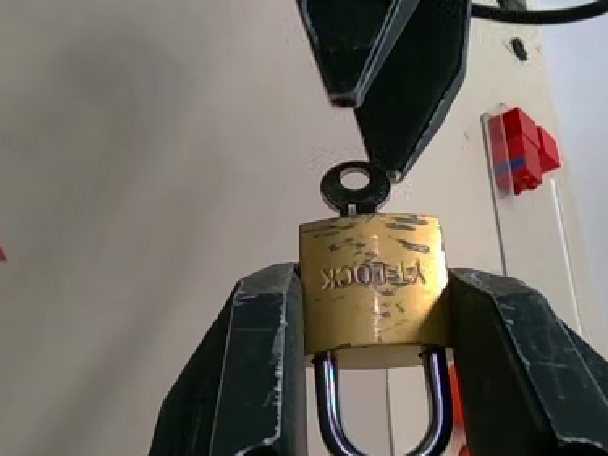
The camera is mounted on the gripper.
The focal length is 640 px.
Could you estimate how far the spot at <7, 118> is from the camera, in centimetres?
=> 22.4 cm
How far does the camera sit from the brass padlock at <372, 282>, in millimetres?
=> 99 mm
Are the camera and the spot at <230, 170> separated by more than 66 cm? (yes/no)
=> no
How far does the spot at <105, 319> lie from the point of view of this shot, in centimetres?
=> 22.8 cm
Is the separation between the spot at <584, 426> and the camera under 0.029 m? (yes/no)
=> no
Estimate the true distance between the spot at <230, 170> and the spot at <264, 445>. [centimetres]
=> 24.1 cm
